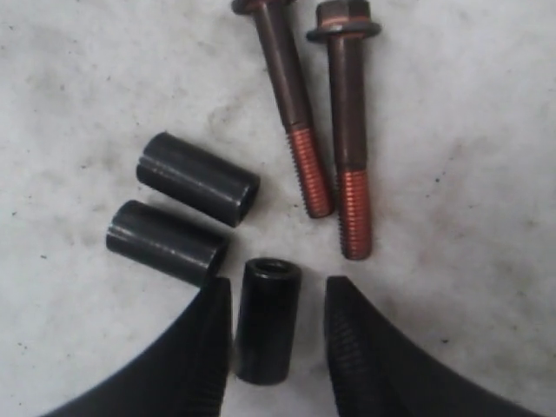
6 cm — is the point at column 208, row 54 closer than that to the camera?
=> nope
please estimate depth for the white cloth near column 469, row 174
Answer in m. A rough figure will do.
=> About 0.12 m from the camera.
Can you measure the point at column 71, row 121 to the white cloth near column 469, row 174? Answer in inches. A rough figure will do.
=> About 5 in, straight-line.
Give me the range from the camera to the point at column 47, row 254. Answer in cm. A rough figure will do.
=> I'd estimate 15 cm.
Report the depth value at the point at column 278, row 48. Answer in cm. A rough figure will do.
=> Estimated at 12 cm.
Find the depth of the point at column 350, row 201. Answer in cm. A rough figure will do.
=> Roughly 12 cm from the viewpoint.
